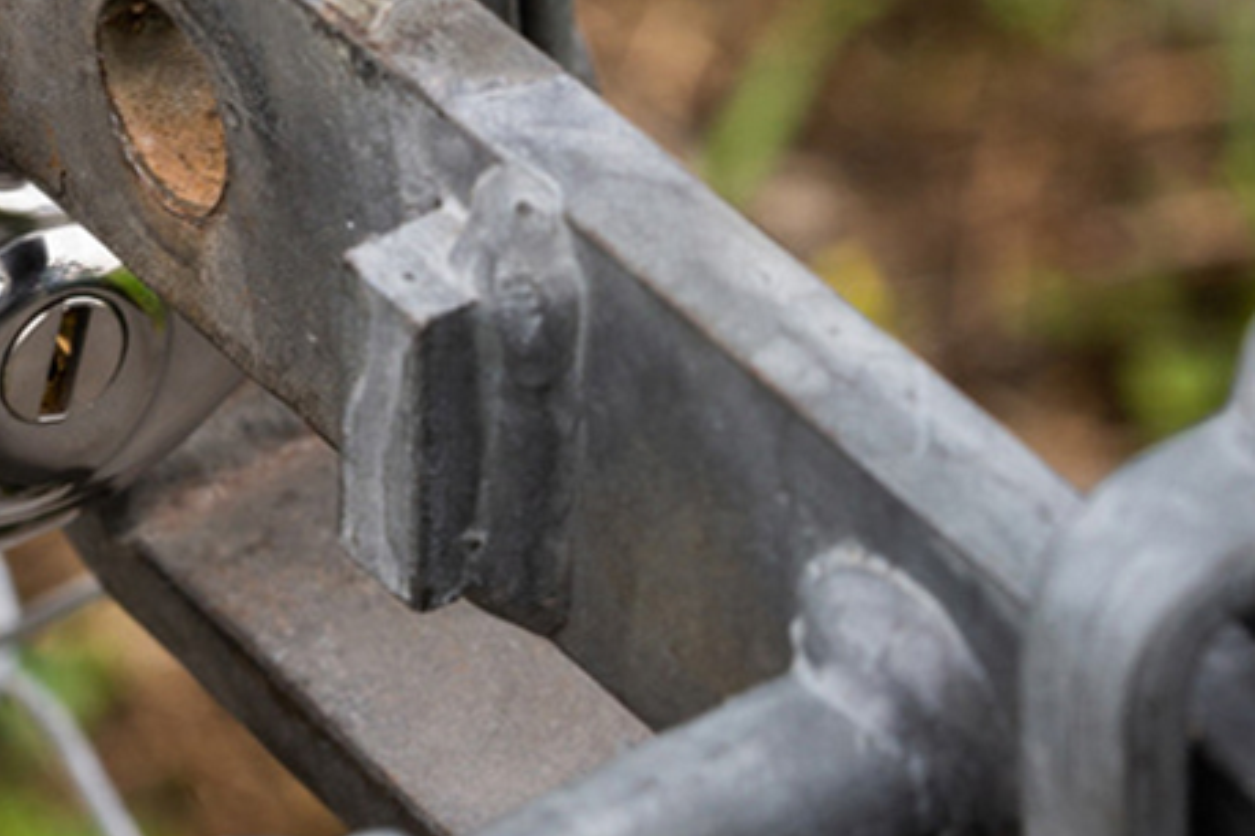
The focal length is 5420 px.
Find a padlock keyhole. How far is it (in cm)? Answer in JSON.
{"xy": [64, 360], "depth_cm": 49.2}
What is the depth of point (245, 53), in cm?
42.7
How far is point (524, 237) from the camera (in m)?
0.40
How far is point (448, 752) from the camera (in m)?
0.48
